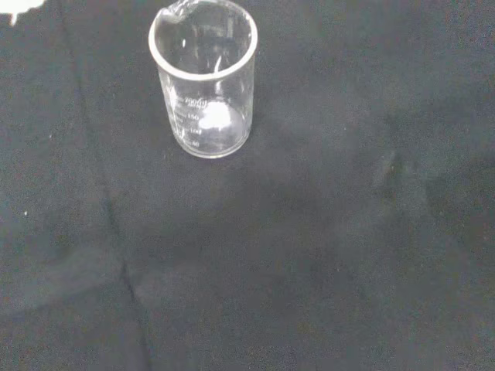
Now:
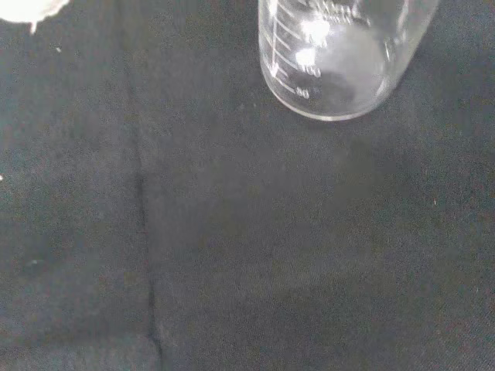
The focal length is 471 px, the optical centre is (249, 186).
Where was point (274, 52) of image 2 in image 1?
[178, 125]
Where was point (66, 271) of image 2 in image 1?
[73, 258]
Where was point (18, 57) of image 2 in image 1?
[25, 142]
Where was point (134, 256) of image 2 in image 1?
[112, 245]
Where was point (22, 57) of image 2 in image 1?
[28, 142]
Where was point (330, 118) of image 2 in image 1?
[215, 157]
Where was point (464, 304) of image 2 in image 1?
[293, 244]
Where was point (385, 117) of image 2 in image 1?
[246, 154]
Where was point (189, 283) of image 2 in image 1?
[145, 254]
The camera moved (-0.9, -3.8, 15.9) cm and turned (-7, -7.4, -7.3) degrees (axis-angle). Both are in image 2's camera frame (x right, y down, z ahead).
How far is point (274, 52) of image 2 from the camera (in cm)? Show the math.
Same point in image 1: (178, 125)
Lens distortion: small
Without the rotation = (178, 125) rotated by (7, 7.4, 7.3) degrees = (250, 61)
Shift in x = 250 - 274 = -24 px
Pixels from centre = 250 - 249 = 1 px
Depth = (focal length * move right - pixels from centre * move ahead) / shift = (471 * (-0.9) - 1 * 15.9) / (-24) = (-423.9 - 15.9) / (-24) = -439.8 / (-24) = 18.3 cm
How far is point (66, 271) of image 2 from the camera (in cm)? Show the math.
Same point in image 1: (73, 258)
Lens distortion: small
Without the rotation = (73, 258) rotated by (7, 7.4, 7.3) degrees = (137, 180)
Shift in y = 180 - 271 = -91 px
Pixels from centre = 180 - 186 = -6 px
Depth = (focal length * move down - pixels from centre * move ahead) / shift = (471 * (-3.8) - (-6) * 15.9) / (-91) = (-1789.8 - (-95.4)) / (-91) = -1694.4 / (-91) = 18.6 cm
